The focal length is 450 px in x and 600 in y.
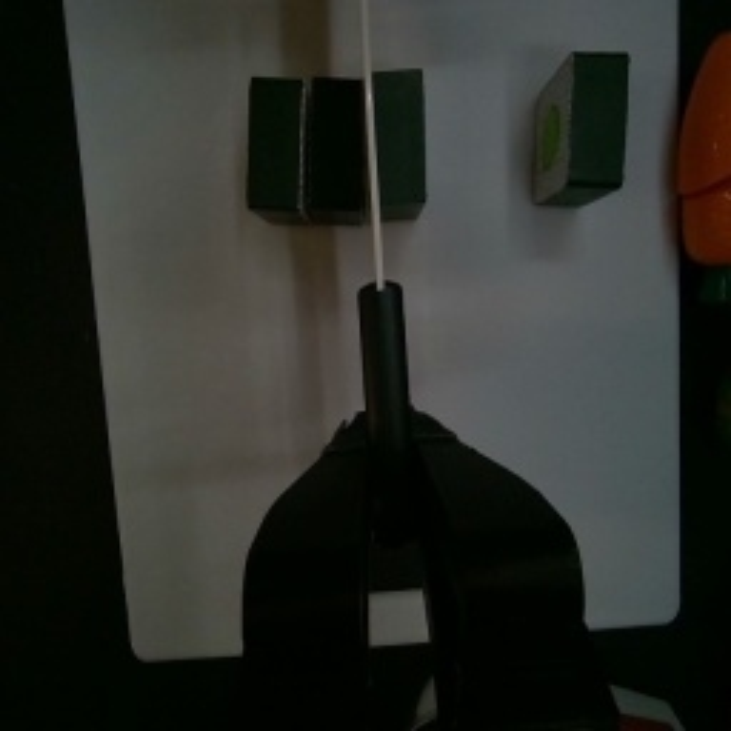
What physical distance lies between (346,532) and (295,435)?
13.1 cm

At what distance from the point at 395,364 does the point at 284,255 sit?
11.0 cm

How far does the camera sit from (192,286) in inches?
8.03

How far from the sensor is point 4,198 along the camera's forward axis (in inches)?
8.03

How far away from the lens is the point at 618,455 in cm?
20.6

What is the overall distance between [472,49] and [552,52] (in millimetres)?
35

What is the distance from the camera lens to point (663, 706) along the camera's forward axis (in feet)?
0.686

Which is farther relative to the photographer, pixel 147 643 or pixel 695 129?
pixel 147 643

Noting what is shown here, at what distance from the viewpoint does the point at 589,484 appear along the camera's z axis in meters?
0.206

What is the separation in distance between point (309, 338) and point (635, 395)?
0.150m

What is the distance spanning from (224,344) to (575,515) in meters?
0.173

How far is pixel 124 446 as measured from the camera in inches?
8.16

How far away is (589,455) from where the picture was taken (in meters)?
0.206

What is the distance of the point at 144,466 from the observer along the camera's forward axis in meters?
0.208

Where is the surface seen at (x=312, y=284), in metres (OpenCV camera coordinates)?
(-0.025, -0.027, 0.203)

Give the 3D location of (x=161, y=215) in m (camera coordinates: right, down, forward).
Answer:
(-0.094, -0.050, 0.203)

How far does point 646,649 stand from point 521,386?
11.3 centimetres

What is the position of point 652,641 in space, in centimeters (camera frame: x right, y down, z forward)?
(13.5, 9.9, 21.0)

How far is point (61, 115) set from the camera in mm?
202
